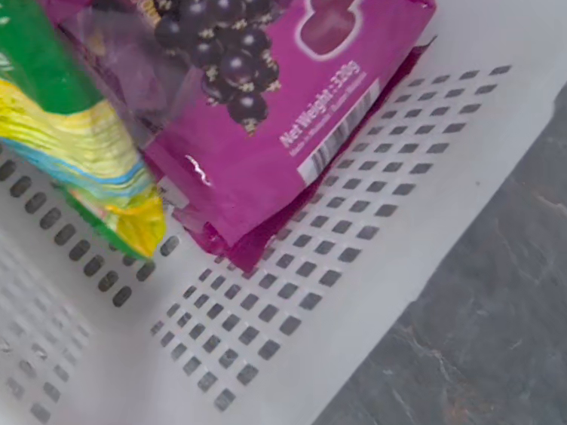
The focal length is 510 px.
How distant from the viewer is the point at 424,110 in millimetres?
227

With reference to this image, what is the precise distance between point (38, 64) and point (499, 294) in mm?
289

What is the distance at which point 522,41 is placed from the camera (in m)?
0.218

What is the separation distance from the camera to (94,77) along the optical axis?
0.170 metres

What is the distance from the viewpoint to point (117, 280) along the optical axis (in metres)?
0.228

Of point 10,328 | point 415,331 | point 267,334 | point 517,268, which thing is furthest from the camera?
point 517,268

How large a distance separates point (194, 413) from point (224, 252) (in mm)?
68

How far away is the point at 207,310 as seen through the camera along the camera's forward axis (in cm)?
20.6

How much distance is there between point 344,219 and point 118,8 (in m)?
0.111

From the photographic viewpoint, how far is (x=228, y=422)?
0.159 meters

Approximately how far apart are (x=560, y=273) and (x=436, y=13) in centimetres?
18.7

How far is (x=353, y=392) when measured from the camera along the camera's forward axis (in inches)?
11.03

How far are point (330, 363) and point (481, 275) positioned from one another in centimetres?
18.4

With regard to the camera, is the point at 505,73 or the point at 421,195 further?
the point at 505,73

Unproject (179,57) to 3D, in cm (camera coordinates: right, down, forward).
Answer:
(-3.9, -5.3, 18.4)

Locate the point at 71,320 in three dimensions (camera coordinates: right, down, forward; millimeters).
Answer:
(-88, 42, 196)

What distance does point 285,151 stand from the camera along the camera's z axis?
194 mm

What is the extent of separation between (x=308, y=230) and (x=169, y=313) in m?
0.071

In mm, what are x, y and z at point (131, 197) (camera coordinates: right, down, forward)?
(-43, -4, 138)

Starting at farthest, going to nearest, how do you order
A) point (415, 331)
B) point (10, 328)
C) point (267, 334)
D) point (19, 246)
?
point (415, 331)
point (19, 246)
point (267, 334)
point (10, 328)

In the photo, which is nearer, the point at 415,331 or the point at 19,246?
the point at 19,246

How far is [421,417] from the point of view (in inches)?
11.64

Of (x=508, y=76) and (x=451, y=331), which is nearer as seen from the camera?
(x=508, y=76)
